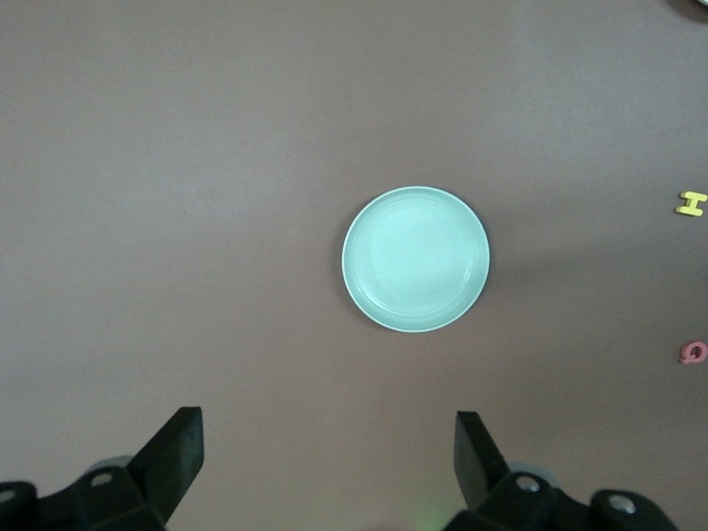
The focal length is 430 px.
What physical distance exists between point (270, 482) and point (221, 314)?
27.8 centimetres

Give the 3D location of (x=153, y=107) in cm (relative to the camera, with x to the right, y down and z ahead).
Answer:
(-27.1, -21.5, 56.4)

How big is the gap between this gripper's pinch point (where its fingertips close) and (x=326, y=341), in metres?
0.462

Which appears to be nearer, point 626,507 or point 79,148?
point 626,507

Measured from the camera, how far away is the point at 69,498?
102mm

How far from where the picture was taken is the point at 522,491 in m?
0.102

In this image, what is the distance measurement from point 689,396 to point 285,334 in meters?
0.615

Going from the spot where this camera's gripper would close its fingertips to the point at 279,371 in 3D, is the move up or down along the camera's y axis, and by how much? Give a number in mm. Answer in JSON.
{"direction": "down", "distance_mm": 86}

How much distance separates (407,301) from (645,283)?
1.130ft

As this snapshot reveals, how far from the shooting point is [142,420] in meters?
0.644

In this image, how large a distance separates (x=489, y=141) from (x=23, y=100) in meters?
0.620

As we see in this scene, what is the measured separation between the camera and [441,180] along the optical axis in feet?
1.915

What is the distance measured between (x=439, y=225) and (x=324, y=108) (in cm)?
21.9

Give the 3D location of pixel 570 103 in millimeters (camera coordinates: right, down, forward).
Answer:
(284, -222, 567)

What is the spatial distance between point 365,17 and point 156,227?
0.395m

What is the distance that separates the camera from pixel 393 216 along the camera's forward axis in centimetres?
58.8

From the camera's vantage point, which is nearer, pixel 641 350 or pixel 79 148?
pixel 79 148

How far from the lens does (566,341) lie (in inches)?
24.65

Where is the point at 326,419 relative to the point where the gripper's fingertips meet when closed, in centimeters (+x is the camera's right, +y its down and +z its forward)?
(-3.6, 16.3, 48.1)

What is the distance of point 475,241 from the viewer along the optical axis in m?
0.584

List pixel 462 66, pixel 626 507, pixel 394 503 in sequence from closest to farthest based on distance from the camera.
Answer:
pixel 626 507 → pixel 462 66 → pixel 394 503

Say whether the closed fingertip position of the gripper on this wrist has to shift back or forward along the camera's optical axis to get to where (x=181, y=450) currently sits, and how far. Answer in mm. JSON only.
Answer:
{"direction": "back", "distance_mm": 32}

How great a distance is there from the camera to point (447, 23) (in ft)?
1.800

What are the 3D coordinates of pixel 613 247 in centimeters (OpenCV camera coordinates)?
(36.2, -3.2, 60.2)

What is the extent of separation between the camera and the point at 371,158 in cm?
57.8

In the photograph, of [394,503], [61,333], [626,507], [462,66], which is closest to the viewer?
[626,507]

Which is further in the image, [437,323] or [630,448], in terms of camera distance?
[630,448]
